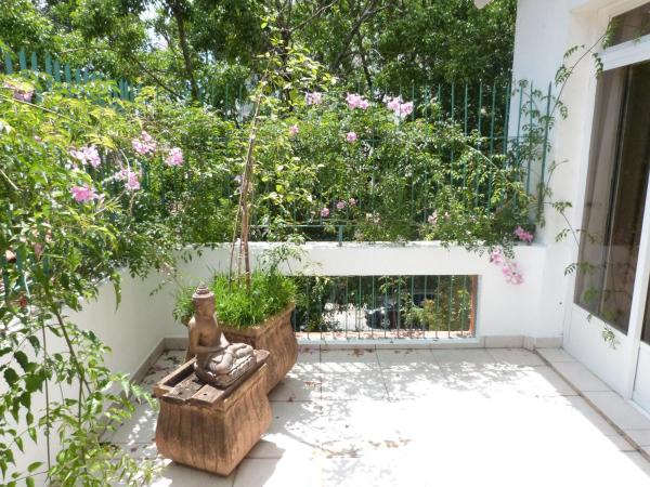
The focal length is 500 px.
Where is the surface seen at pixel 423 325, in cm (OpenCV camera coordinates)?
(91, 76, 466)

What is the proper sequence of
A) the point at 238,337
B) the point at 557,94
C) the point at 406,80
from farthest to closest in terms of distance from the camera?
the point at 406,80 > the point at 557,94 > the point at 238,337

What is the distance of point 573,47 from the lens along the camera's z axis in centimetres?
332

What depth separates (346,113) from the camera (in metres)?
3.62

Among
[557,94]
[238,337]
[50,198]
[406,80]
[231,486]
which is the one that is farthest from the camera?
[406,80]

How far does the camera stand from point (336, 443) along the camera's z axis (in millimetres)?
2656

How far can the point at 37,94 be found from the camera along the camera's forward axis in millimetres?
2236

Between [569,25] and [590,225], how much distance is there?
1352 millimetres

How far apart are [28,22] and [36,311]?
530cm

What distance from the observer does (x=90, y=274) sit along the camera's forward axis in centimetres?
263

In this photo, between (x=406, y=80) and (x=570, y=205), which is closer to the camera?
(x=570, y=205)

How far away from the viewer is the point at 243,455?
2.42 m

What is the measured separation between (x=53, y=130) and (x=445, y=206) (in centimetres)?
262

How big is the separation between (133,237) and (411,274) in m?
1.98

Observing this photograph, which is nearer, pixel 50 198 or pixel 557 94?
pixel 50 198

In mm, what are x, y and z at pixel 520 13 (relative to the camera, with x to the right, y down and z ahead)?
(1586, -1867, 4066)

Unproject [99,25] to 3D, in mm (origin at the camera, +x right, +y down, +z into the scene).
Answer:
(-2455, -2373, 5449)

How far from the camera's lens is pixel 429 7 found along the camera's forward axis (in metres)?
6.33

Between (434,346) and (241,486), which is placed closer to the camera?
(241,486)

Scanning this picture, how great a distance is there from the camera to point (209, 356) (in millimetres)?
2389

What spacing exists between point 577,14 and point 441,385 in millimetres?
2613

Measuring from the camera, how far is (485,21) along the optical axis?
598cm

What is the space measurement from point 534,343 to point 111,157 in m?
3.22
